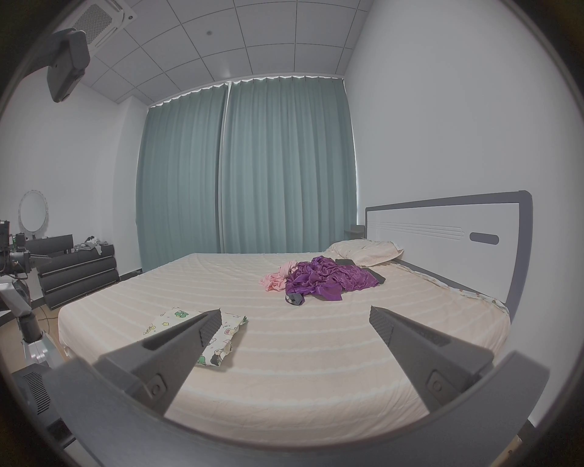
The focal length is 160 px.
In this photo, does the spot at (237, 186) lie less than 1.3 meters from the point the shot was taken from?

No

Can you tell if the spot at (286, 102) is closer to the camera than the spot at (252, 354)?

No

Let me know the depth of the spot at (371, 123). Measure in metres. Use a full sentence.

The camera depth at the spot at (371, 123) is 1.32 meters.

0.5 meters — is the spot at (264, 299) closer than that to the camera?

No

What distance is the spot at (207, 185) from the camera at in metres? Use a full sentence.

The distance from the camera to the spot at (207, 185) is 1.88 meters.

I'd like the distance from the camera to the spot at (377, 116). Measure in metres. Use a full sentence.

The spot at (377, 116) is at a depth of 1.19 meters.

